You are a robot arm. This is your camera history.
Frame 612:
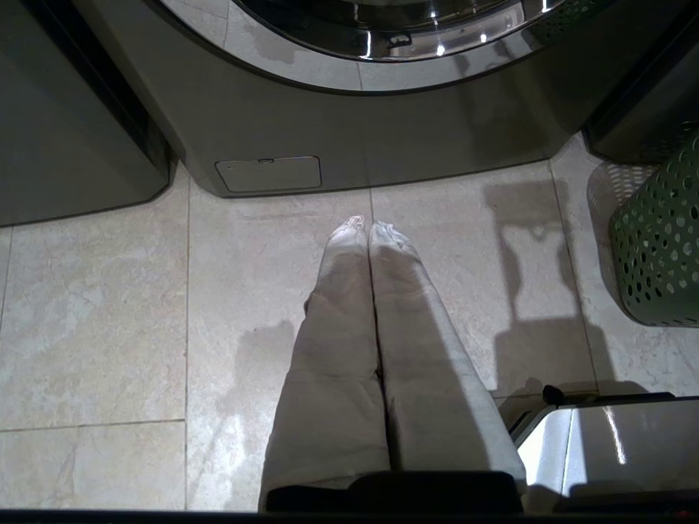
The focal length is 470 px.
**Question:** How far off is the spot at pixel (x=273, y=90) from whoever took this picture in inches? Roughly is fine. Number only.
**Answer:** 22

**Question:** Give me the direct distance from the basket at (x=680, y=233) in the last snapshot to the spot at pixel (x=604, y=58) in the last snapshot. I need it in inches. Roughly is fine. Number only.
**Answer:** 10

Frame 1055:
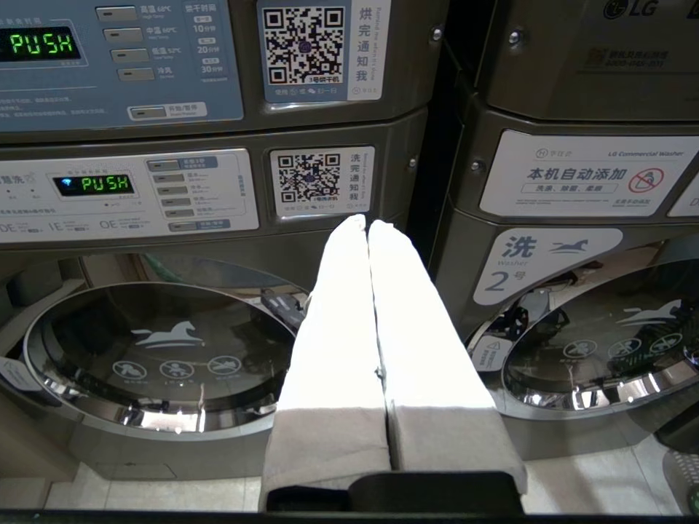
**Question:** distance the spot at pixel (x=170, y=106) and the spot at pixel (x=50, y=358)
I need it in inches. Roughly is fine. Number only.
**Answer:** 20

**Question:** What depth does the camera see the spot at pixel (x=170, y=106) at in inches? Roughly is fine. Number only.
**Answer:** 15

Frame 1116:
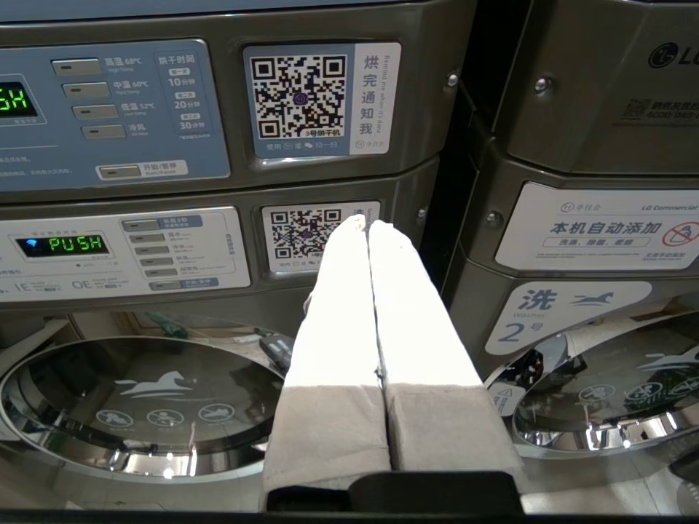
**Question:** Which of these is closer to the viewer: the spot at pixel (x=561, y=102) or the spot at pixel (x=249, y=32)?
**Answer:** spot at pixel (x=249, y=32)

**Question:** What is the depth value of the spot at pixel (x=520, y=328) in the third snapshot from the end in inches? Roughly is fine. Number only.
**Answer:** 32

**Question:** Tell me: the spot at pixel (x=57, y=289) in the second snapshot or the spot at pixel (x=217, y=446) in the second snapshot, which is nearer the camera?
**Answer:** spot at pixel (x=57, y=289) in the second snapshot

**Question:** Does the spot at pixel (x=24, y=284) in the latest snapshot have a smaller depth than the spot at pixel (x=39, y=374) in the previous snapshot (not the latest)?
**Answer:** yes

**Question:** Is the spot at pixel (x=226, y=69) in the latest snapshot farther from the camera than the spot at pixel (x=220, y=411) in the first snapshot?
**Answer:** no

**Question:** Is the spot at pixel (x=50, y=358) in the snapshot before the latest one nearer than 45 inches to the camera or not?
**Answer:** yes

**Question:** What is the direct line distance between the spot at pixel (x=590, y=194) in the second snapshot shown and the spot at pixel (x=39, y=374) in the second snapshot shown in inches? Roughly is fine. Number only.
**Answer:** 31

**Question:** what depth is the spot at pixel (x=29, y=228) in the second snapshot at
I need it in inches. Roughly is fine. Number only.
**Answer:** 18

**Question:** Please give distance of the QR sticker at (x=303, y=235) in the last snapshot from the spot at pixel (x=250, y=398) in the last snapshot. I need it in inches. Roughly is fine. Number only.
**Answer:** 14

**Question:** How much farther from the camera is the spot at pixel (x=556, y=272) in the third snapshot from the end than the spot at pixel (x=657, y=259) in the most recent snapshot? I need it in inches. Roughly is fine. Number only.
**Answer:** 14

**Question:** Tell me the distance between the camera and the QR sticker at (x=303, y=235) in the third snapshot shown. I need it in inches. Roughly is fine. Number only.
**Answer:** 17

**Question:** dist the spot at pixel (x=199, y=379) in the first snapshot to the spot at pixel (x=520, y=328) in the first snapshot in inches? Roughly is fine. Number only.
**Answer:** 21

